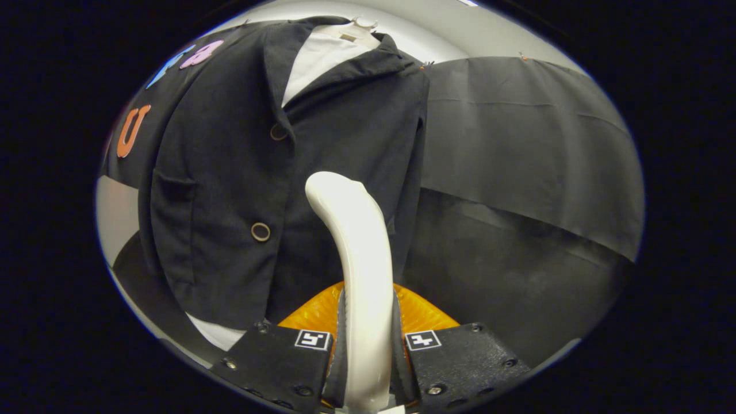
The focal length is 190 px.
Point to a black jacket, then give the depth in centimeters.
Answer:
(241, 172), 14.7 centimeters

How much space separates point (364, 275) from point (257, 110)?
205mm

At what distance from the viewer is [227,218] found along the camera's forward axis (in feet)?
0.47

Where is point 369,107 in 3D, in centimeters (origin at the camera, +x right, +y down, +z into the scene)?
(-0.5, -15.5, 20.8)

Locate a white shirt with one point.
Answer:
(318, 60)

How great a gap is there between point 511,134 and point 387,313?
0.55 m

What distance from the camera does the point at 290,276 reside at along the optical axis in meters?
0.20

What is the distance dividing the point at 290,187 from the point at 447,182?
0.46 m

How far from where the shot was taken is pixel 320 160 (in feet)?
0.63

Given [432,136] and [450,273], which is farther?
[432,136]

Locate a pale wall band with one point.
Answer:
[115,213]

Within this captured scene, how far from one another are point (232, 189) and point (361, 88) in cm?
20.9

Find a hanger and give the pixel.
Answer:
(362,30)

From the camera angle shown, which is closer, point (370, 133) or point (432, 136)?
point (370, 133)

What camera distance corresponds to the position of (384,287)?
10.9 centimetres

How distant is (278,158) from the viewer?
165 millimetres

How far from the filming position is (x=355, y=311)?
9.7 cm

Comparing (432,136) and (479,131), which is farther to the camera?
(432,136)

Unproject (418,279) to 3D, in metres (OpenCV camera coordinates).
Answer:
(0.146, 0.258, 0.552)

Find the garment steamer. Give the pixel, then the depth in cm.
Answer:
[359, 248], 11.9 cm

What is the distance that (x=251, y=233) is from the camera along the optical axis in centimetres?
16.1

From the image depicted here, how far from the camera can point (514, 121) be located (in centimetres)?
34.5
